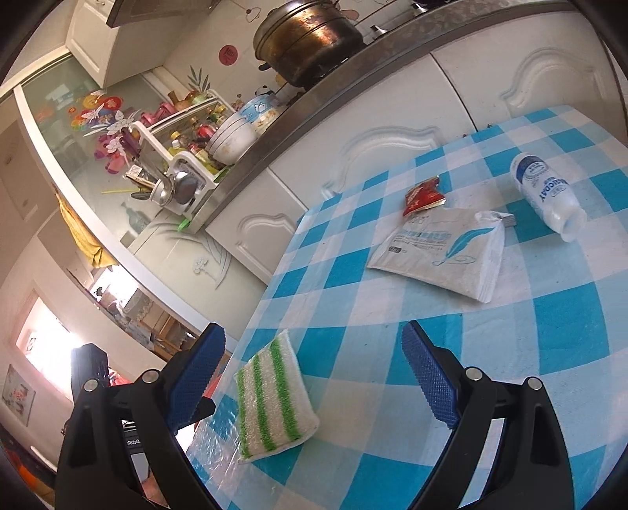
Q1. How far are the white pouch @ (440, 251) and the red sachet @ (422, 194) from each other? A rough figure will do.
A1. 9 centimeters.

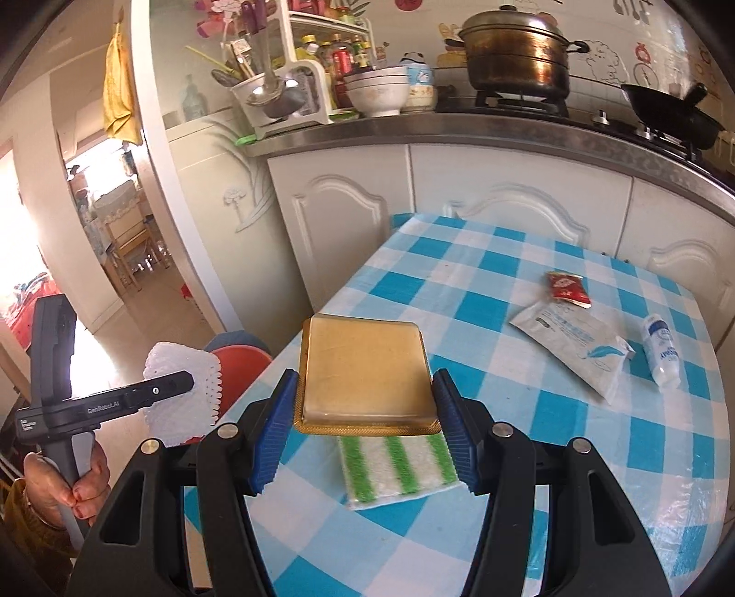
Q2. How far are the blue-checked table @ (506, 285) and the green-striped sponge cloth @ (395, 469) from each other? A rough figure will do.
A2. 27 centimeters.

